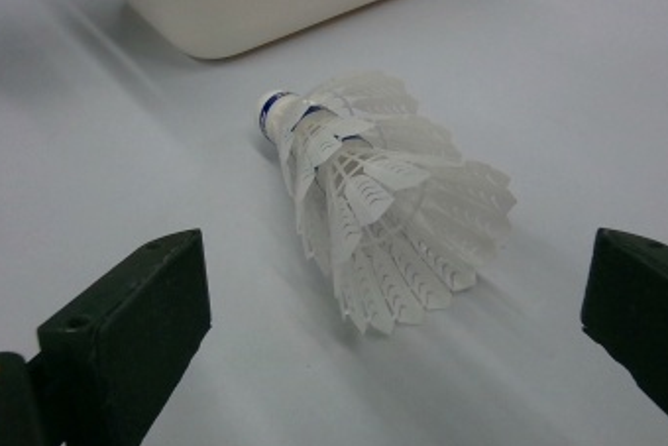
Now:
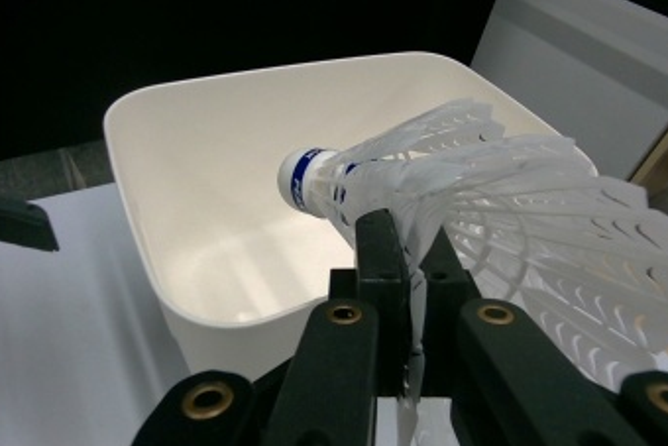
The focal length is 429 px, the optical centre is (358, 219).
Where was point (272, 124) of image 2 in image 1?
out of view
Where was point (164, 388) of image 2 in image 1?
[131, 55]
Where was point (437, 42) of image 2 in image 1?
out of view
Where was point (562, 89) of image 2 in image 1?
out of view
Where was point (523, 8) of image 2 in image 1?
out of view
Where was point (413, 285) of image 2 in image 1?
on the gripper
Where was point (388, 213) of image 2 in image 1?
moved
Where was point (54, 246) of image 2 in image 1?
out of view
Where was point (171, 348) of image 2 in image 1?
[135, 36]
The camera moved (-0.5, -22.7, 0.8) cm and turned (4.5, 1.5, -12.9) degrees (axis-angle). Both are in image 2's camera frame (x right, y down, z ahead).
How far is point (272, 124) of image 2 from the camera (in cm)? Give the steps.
Same point in image 1: out of view, so can't triangulate
Estimated depth ≈ 31.7 cm
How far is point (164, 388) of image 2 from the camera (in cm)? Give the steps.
Same point in image 1: (131, 55)
Lens distortion: small
Corrected for the turn = (131, 55) rotated by (-4.5, -1.5, 12.9) degrees = (162, 44)
Disparity in y = 44 − 388 = -344 px
Pixels from centre = 44 − 219 = -175 px
Depth = (focal length × move down − pixels from centre × move ahead) / disparity = (429 × (-22.7) − (-175) × 0.8) / (-344) = (-9738.3 − (-140)) / (-344) = -9598.3 / (-344) = 27.9 cm
